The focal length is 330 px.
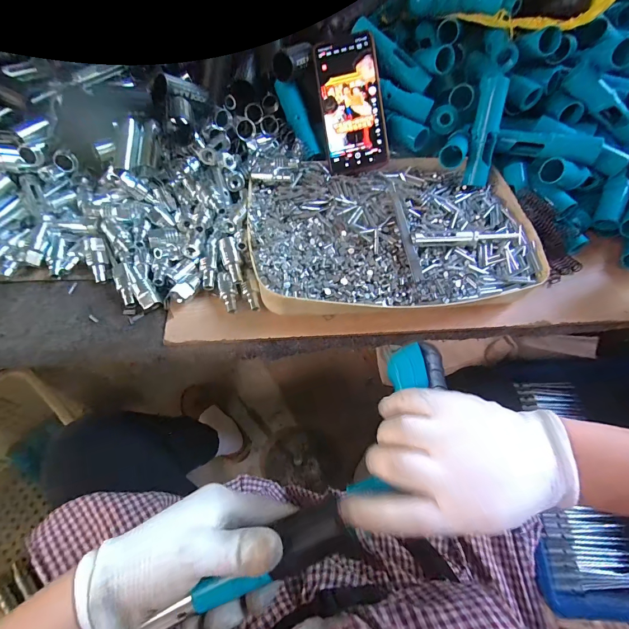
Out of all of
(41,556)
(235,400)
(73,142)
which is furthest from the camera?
(235,400)

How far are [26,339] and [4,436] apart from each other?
1.796 ft

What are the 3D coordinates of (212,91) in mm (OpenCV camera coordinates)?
(-141, -307, 459)

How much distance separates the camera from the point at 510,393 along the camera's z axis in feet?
1.69

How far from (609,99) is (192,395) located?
3.147 feet

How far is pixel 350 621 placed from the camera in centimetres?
20.7

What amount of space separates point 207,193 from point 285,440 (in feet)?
2.15

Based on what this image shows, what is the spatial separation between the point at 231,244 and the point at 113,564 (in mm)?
290

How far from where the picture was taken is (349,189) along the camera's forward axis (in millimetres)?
416

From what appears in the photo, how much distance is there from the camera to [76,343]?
35.1cm

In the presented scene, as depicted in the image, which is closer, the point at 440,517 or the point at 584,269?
the point at 440,517

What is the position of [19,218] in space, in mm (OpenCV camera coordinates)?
(-359, -117, 406)

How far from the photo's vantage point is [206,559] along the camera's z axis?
21.2 cm

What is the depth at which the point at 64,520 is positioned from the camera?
35.1cm

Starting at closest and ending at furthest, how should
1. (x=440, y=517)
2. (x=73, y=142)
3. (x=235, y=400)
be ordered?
(x=440, y=517)
(x=73, y=142)
(x=235, y=400)

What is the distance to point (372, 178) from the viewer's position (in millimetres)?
441

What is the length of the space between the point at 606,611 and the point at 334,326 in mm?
504

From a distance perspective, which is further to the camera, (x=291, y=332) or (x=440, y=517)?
(x=291, y=332)

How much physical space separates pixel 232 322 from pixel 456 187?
35.1 centimetres

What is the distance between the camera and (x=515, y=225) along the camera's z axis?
0.41 metres

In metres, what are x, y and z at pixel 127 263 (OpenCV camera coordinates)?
(-0.219, -0.060, 0.390)

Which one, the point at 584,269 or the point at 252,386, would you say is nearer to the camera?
the point at 584,269

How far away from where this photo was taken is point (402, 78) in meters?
0.44
